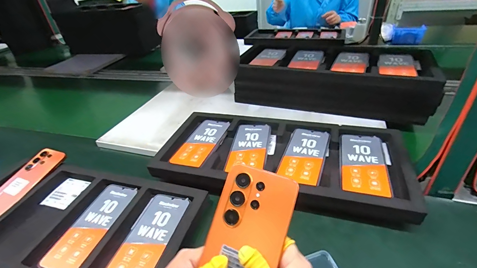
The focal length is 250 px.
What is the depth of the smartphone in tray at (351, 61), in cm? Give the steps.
Opposite edges: (333, 62), (368, 64)
Physical span ~ 9.2 cm
Span in the image = sqrt((368 - 333)**2 + (64 - 62)**2) = 35 px
Distance from the camera = focal length * physical span / span in the image = 250 * 9.2 / 35 = 65.7 cm
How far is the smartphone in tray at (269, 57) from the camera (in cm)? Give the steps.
Opposite edges: (249, 64), (286, 49)
Physical span ~ 11.7 cm
Span in the image = sqrt((286 - 249)**2 + (64 - 49)**2) = 40 px
Distance from the camera = focal length * physical span / span in the image = 250 * 11.7 / 40 = 73.1 cm
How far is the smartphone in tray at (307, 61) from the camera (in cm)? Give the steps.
Opposite edges: (287, 66), (323, 52)
Physical span ~ 10.8 cm
Span in the image = sqrt((323 - 287)**2 + (66 - 52)**2) = 39 px
Distance from the camera = focal length * physical span / span in the image = 250 * 10.8 / 39 = 69.2 cm
